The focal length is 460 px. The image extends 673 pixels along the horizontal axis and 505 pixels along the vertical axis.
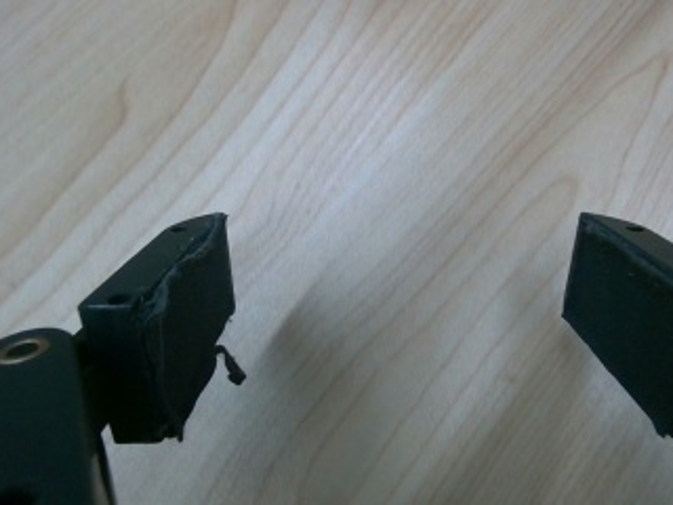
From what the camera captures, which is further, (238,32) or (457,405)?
(238,32)

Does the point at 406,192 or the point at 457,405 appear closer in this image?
the point at 457,405

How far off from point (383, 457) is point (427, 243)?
5.2 cm

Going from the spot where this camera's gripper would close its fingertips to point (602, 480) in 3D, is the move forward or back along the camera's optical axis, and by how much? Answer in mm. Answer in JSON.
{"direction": "back", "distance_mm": 20}

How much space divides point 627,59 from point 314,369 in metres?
0.122

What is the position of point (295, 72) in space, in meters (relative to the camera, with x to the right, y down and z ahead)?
(-0.012, -0.056, 0.143)

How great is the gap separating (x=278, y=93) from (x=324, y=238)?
0.051 m

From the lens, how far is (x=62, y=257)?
0.133 m

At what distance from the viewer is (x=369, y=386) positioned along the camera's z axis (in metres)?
0.106

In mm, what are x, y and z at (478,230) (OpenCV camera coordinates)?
(36, -6, 115)

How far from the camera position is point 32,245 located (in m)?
0.137

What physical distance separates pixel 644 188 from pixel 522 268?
0.038m

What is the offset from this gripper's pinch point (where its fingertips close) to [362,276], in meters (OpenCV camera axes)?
(-0.011, 0.004, 0.005)

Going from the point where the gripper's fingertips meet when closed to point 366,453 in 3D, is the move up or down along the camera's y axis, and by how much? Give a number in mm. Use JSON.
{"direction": "down", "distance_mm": 43}

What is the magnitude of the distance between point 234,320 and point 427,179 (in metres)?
0.063

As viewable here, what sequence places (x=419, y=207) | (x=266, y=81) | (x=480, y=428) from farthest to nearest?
(x=266, y=81)
(x=419, y=207)
(x=480, y=428)

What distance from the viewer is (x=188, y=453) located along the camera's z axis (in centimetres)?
10.8

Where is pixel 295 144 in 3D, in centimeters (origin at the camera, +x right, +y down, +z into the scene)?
(-1.2, -3.1, 13.3)

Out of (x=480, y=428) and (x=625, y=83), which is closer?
(x=480, y=428)

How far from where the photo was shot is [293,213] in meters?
0.126

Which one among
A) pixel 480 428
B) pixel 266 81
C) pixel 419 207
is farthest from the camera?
pixel 266 81

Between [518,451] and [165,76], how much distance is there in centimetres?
14.8

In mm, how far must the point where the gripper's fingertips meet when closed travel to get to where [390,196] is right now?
21

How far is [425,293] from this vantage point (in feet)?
0.365

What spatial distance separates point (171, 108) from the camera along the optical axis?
146mm

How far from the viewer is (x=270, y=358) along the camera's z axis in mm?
113

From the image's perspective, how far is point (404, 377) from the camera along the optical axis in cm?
10.5
